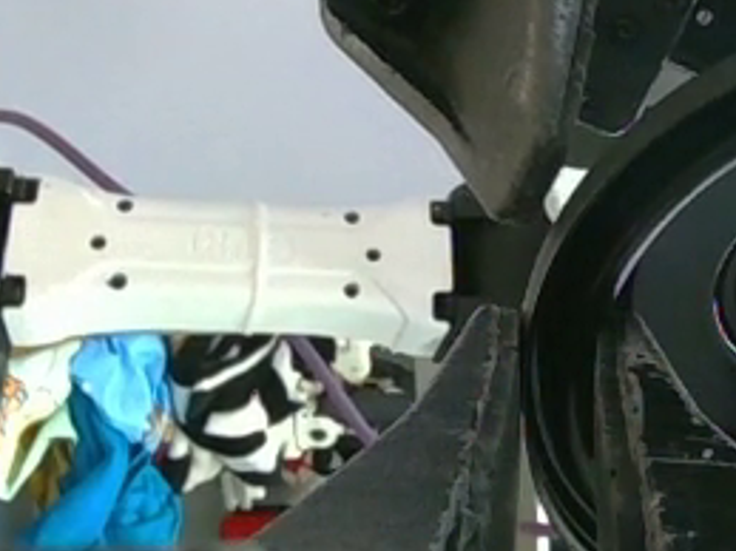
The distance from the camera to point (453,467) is 9.5 centimetres.
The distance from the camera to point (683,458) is 9.6 centimetres.
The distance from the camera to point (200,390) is 105.2 centimetres.
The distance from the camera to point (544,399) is 14.6 centimetres.
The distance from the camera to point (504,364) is 13.0 centimetres.
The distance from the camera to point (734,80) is 12.4 centimetres.
